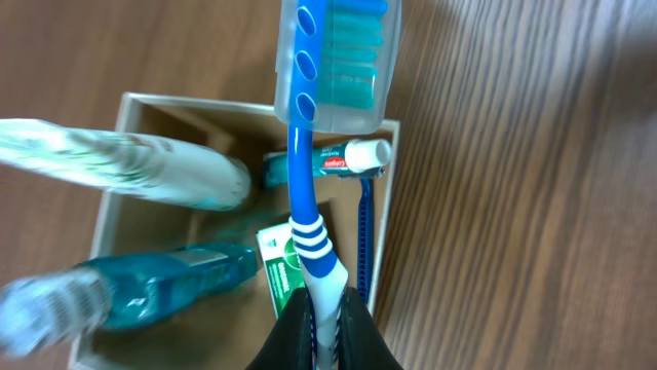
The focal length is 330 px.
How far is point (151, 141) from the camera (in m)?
0.16
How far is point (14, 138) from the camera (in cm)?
11.2
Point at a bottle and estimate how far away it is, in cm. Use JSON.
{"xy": [119, 292], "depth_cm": 17.2}
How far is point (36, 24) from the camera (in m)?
0.38
